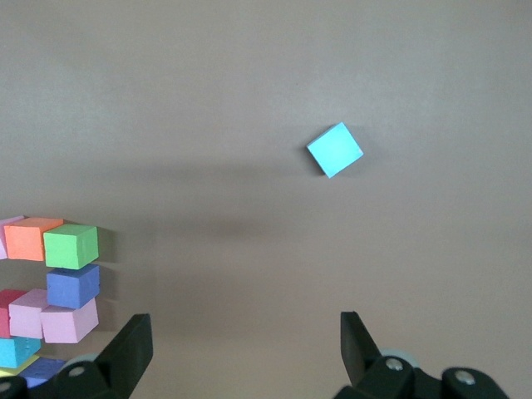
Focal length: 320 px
Were the pink block near (x=65, y=324) exchanged with an item placed at the very middle of the picture, in which direction, left or right, would the item be carried? Answer in JSON. Answer: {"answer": "left"}
From the camera's view, can you rule out the light blue block near (x=335, y=150) being to the left of the orange block near (x=25, y=243)? Answer in JSON. Answer: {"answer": "yes"}
Which side of the orange block near (x=25, y=243), right or left, should a spoon go if it must sit between the orange block near (x=25, y=243) and the light blue block near (x=335, y=150) in the picture? Answer in JSON. Answer: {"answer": "right"}
Stitching this image onto the left end of a panorama, would the purple block near (x=71, y=287) sit nearer the stitch line than the far edge? Answer in JSON. Answer: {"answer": "no"}
To push the pink block near (x=65, y=324) out of the shot without it ever being centred, should the camera turn left or right? Answer in JSON. Answer: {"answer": "right"}
